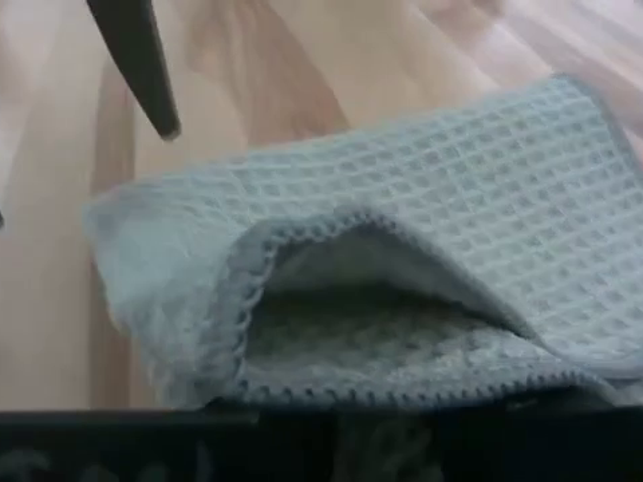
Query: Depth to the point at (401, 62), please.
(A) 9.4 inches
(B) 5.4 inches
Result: (A)
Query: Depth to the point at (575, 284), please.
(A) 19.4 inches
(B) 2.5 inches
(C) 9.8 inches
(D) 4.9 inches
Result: (D)
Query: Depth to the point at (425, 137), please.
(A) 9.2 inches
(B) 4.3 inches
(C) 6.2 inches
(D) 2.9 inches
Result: (C)
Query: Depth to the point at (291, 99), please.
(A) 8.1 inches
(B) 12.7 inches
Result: (A)
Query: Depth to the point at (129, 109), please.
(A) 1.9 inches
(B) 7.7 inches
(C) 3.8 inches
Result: (B)
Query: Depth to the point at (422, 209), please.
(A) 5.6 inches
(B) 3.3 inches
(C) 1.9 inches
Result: (A)
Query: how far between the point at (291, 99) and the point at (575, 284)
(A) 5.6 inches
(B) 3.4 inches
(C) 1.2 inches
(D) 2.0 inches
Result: (A)
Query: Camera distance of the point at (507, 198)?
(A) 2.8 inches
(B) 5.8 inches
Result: (B)
